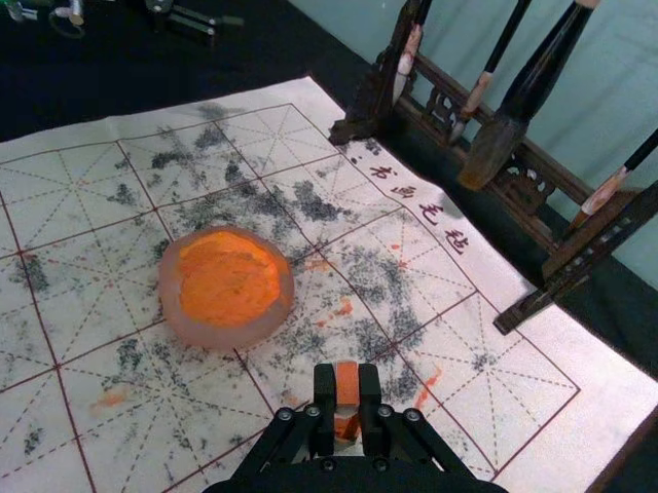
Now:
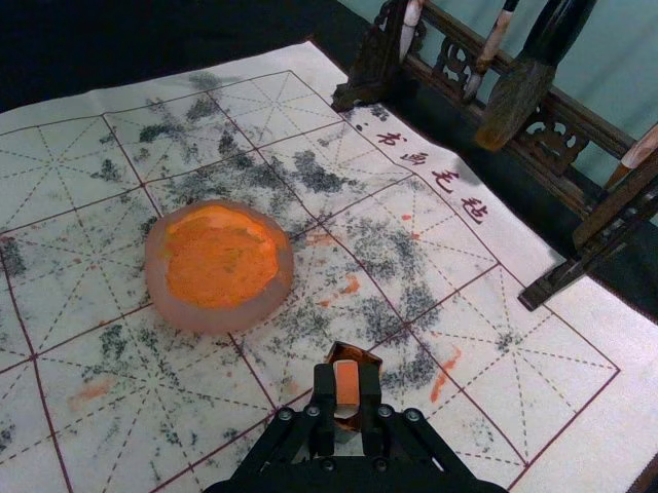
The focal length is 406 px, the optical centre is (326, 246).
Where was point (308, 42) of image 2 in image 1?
[309, 78]
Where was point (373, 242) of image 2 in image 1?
[365, 269]
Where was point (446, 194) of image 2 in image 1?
[432, 226]
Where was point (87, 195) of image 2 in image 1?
[104, 217]
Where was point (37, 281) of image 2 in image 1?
[59, 297]
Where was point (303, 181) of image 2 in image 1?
[302, 209]
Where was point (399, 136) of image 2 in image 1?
[390, 169]
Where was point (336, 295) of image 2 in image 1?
[331, 316]
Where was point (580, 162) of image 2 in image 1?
[552, 200]
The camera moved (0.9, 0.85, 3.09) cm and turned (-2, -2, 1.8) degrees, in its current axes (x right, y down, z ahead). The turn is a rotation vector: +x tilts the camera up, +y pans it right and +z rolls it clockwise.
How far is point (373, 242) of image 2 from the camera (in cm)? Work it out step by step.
Match in image 1: (365, 269)
Lens distortion: small
Corrected for the turn = (365, 269) rotated by (2, 2, -1.8) degrees = (380, 253)
Parallax in y = 253 - 242 = 11 px
Pixels from centre = 253 - 246 = 7 px
Depth = (focal length * move down - pixels from centre * move ahead) / parallax = (406 * 0.85 - 7 * 3.09) / 11 = (345.1 - 21.63) / 11 = 323.47 / 11 = 29.4 cm
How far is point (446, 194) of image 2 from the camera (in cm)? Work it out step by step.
Match in image 1: (432, 226)
Lens distortion: small
Corrected for the turn = (432, 226) rotated by (2, 2, -1.8) degrees = (447, 208)
Parallax in y = 208 - 194 = 14 px
Pixels from centre = 208 - 246 = -38 px
Depth = (focal length * move down - pixels from centre * move ahead) / parallax = (406 * 0.85 - (-38) * 3.09) / 14 = (345.1 - (-117.42)) / 14 = 462.52 / 14 = 33.0 cm
